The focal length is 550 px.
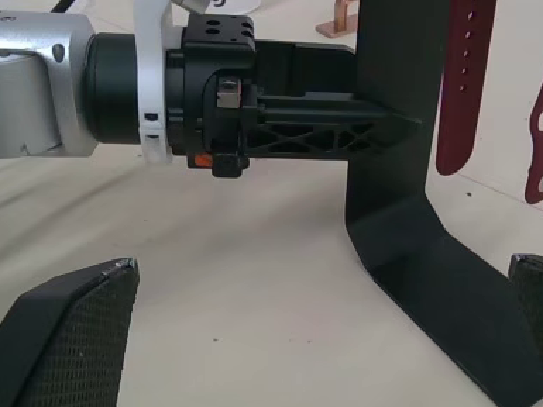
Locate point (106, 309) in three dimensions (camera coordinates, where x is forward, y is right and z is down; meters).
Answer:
(0.085, -0.026, 0.016)

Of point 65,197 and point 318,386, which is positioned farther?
point 65,197

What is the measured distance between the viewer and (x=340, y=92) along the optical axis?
260mm

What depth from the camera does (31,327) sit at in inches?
2.68

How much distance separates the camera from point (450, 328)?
242 millimetres

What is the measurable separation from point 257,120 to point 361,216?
3.64 inches

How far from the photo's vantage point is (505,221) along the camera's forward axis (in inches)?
11.69

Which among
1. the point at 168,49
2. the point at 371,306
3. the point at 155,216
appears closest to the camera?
the point at 168,49

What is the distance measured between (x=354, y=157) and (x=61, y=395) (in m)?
0.19

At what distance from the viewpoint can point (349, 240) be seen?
296 millimetres

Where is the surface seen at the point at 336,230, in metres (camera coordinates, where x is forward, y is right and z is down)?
(0.302, 0.035, 0.014)

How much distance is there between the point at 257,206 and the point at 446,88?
0.15m

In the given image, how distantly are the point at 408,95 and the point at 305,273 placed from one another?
101mm

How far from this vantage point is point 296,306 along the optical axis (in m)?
0.26

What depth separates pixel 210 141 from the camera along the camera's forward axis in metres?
0.22

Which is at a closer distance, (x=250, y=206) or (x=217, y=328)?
(x=217, y=328)

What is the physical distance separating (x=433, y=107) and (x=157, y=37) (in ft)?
0.39

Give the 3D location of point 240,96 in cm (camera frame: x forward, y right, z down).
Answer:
(21.3, -1.2, -4.1)

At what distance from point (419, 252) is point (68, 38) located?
18.7 centimetres

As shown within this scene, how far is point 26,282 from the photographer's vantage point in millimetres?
286

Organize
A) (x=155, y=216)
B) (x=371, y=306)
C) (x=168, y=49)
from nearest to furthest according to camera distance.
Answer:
(x=168, y=49)
(x=371, y=306)
(x=155, y=216)

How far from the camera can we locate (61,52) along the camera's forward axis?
0.21 metres

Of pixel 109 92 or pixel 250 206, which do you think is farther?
pixel 250 206
